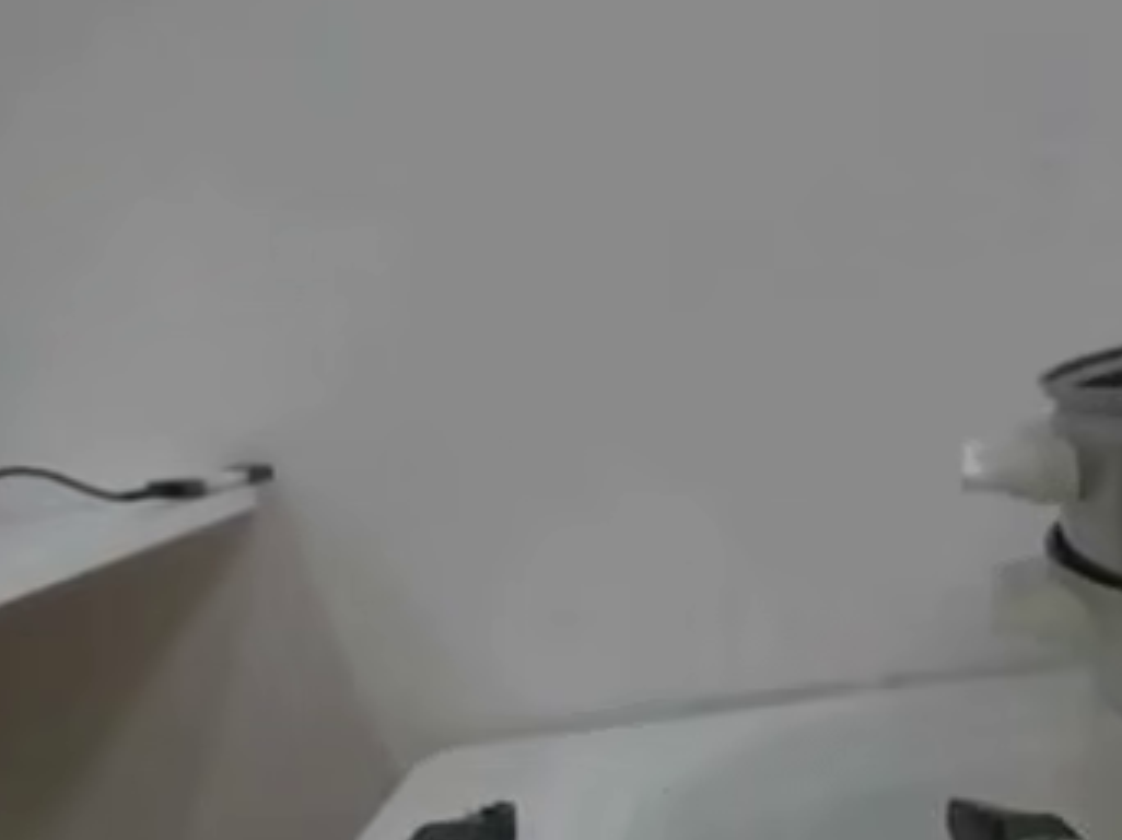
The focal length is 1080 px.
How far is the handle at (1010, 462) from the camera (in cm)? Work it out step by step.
True span ≈ 4.5 cm
Edges: (962, 462), (1077, 462)
Span in pixels = 1077 - 962 = 115 px
Distance from the camera = focal length × true span / span in pixels = 1080 × 4.5 / 115 = 42.3 cm
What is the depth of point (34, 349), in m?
0.766
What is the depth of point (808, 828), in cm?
56.5
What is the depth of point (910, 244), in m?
0.685
